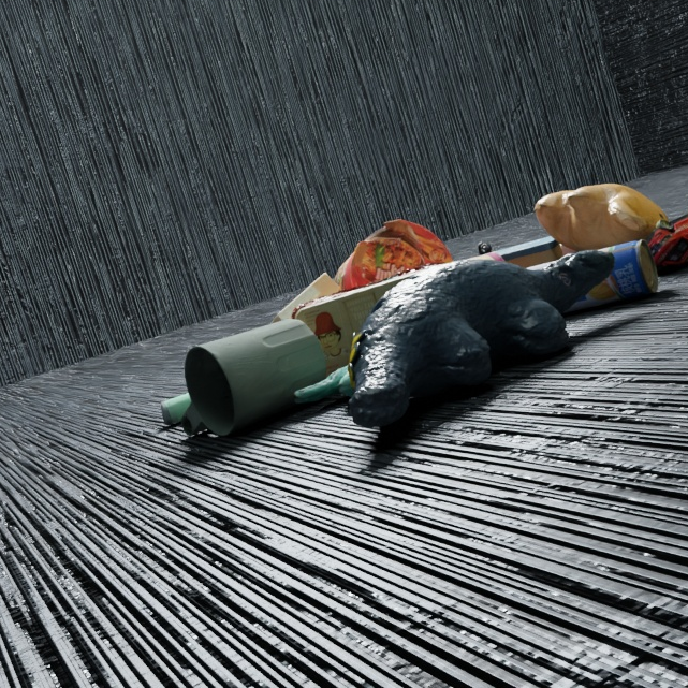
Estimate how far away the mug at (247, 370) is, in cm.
91.3
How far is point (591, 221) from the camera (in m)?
1.12
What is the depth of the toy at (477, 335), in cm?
79.9
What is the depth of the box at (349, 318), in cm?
98.9
